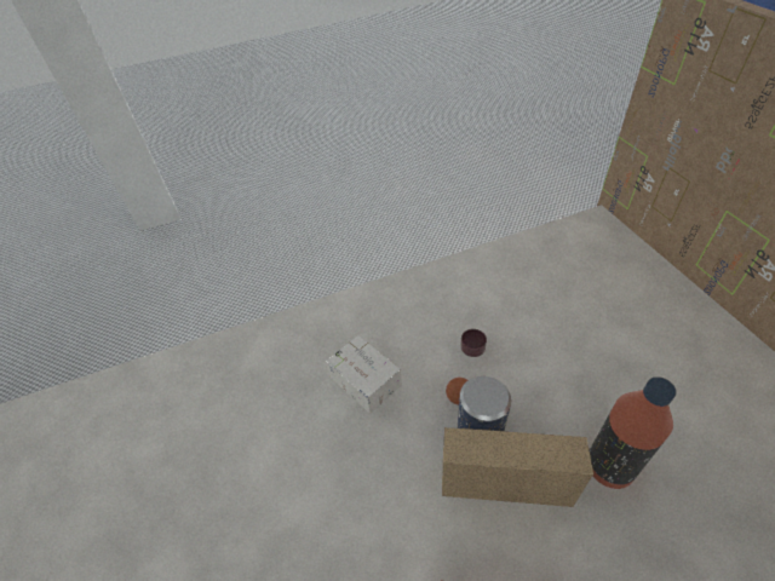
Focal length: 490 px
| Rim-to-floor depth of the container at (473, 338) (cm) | 1.9 |
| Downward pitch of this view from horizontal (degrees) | 47 |
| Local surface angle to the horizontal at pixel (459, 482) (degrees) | 90 |
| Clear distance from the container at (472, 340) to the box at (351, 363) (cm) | 12.1 |
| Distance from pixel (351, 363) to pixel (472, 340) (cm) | 21.7 |
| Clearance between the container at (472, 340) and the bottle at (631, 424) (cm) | 21.5 |
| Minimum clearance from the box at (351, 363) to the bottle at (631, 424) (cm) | 29.0 |
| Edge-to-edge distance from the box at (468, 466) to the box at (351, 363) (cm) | 13.3 |
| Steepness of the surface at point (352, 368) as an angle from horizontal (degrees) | 0 |
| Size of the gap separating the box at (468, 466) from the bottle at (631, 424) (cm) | 2.9 |
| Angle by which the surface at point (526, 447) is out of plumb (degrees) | 90 |
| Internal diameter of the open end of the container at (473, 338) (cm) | 4.0 |
